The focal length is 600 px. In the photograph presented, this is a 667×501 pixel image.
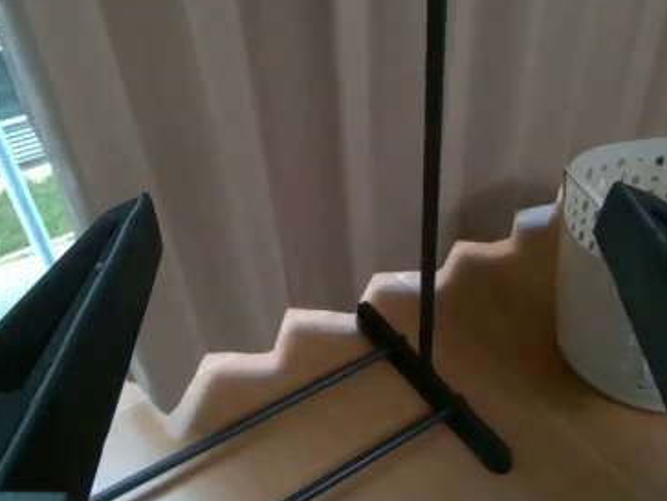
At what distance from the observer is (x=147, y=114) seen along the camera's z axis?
28.37 inches

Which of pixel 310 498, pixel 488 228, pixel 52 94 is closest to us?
pixel 52 94

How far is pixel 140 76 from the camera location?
2.254 ft

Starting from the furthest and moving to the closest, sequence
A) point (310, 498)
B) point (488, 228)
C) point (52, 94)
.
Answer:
point (488, 228)
point (310, 498)
point (52, 94)

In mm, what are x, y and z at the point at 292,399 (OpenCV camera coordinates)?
(-71, 249, 1023)

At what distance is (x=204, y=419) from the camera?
1.022 m

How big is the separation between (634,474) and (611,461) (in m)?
0.035

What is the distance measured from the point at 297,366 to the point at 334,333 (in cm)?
10.1

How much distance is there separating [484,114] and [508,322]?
392 millimetres

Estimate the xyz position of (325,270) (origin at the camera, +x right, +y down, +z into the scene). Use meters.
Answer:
(-0.017, 0.034, 1.071)

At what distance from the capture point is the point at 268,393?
105.6cm

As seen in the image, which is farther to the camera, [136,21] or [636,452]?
[636,452]

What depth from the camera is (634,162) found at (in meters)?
1.054

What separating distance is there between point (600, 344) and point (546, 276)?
0.318 metres

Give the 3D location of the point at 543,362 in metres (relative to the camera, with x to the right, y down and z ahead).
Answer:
(0.370, 0.197, 1.069)

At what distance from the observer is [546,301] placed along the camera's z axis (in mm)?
1186

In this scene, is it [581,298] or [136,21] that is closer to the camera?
[136,21]

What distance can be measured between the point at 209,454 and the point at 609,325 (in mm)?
650

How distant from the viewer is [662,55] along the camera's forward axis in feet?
4.359

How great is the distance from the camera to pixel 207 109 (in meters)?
0.734

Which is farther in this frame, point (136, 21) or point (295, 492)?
point (295, 492)

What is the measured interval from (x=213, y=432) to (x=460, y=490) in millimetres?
404

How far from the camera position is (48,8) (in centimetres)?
58.1
